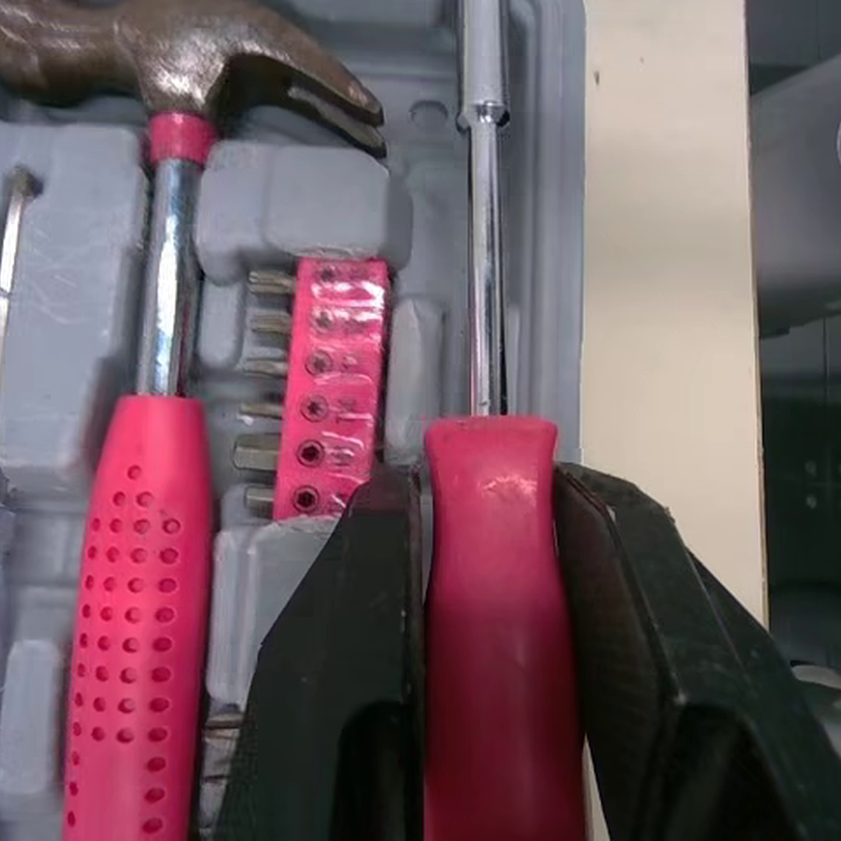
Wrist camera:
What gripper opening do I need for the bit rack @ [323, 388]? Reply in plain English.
Roughly 0.7 inches.
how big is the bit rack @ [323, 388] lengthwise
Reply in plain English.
around 1.8 inches
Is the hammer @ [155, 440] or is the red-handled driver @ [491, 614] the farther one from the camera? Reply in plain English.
the hammer
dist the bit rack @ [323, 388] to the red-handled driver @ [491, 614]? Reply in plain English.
roughly 2.2 inches
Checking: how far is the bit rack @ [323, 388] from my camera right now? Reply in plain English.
4.8 inches, roughly.
